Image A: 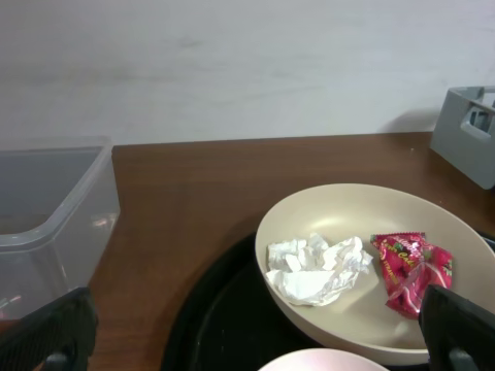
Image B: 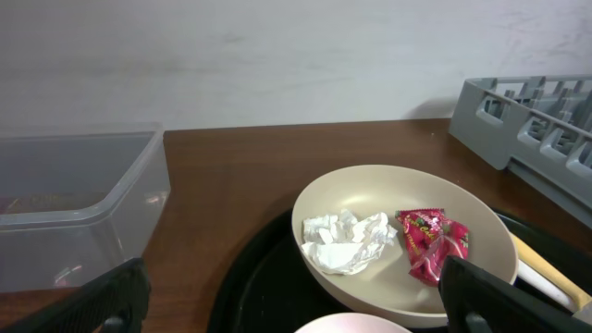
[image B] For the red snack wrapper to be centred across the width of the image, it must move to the left.
